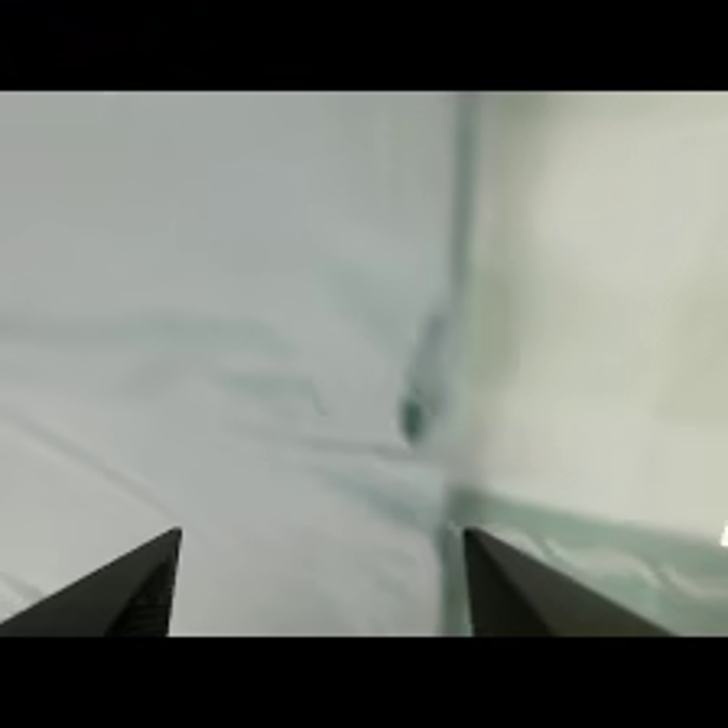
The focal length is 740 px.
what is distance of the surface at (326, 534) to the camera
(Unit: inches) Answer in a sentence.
Relative to the camera, the surface at (326, 534) sits at a depth of 12.5 inches.
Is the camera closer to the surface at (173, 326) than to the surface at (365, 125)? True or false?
false
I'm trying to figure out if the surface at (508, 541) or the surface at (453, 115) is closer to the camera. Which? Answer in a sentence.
Between the surface at (508, 541) and the surface at (453, 115), the lens is nearest to the surface at (453, 115).
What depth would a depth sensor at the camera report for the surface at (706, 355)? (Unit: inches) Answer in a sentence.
The surface at (706, 355) appears at a camera distance of 8.2 inches.
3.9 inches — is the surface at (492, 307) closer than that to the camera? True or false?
false
